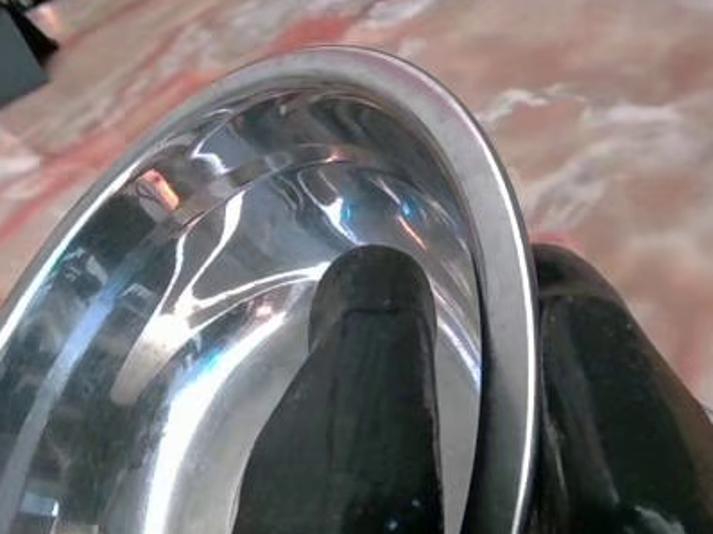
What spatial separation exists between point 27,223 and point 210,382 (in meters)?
0.342

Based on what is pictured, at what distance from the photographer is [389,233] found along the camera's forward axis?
136mm

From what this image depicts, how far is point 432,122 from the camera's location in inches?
3.84

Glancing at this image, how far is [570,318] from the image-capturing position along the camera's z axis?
0.073 meters

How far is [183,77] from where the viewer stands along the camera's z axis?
51.7 cm

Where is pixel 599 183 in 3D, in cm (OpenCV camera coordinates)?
(9.4, -3.2, 28.0)

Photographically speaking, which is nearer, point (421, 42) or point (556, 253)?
point (556, 253)

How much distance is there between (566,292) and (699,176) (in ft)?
0.708

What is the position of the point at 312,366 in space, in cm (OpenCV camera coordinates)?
(-0.5, 1.0, 7.2)

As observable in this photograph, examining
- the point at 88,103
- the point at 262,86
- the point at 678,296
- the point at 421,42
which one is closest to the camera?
the point at 262,86

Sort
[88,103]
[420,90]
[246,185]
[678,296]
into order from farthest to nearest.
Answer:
[88,103], [678,296], [246,185], [420,90]

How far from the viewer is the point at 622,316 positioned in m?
0.074

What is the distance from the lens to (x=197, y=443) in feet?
0.542

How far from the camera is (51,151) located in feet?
1.717

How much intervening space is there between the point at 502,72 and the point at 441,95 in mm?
278

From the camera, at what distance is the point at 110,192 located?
0.169m

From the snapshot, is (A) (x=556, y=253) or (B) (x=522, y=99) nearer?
(A) (x=556, y=253)

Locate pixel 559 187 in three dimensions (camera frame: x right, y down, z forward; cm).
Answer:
(8.1, -3.2, 28.7)

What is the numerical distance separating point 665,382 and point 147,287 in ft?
0.448

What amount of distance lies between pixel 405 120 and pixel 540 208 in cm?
19.0

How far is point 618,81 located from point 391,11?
0.602 feet

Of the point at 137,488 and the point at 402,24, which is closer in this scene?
the point at 137,488

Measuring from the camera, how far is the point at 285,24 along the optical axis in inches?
19.98
